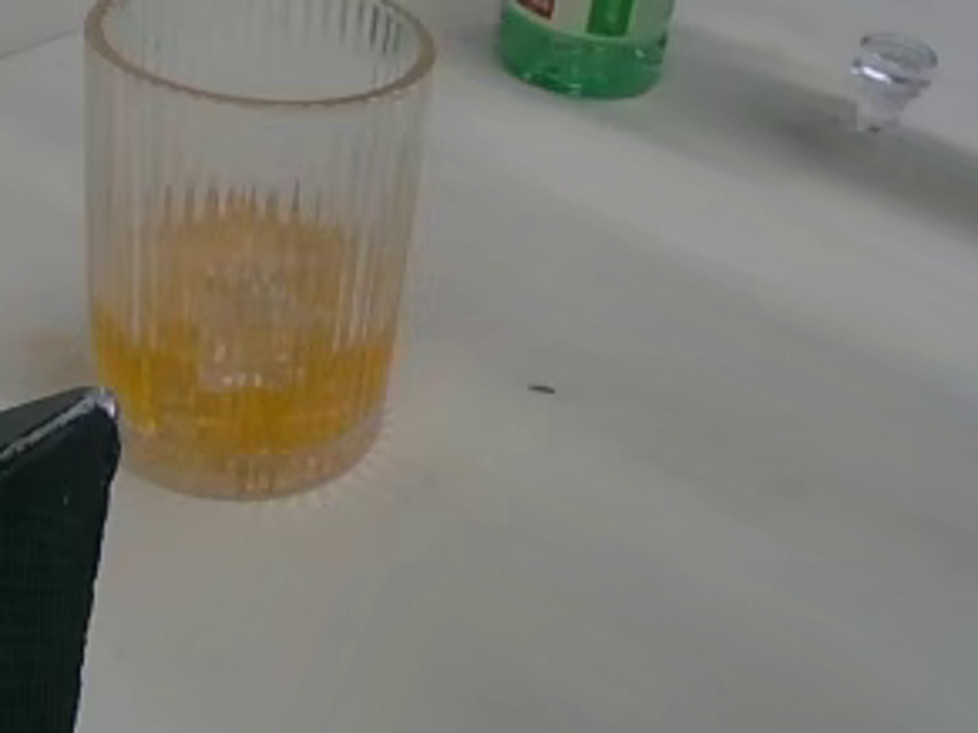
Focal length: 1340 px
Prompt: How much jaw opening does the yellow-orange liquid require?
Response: Approximately 6.5 centimeters

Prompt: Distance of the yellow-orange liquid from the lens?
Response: Approximately 27.5 centimeters

